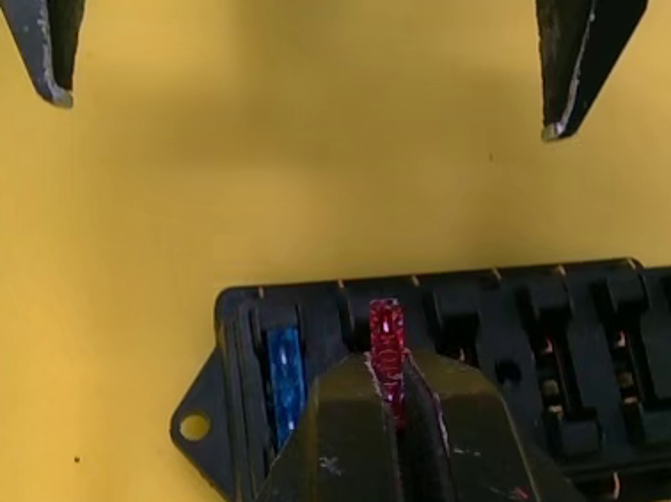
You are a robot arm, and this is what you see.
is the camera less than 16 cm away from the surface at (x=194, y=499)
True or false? true
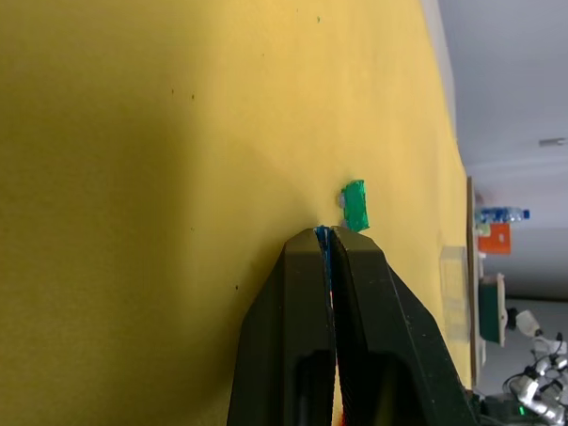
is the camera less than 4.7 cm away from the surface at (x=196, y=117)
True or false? false
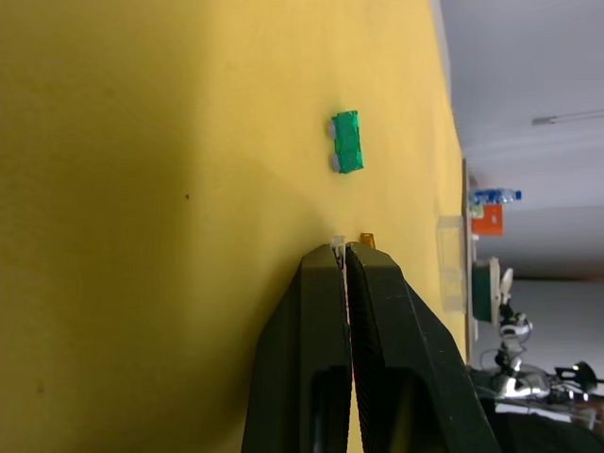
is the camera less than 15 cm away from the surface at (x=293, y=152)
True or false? true
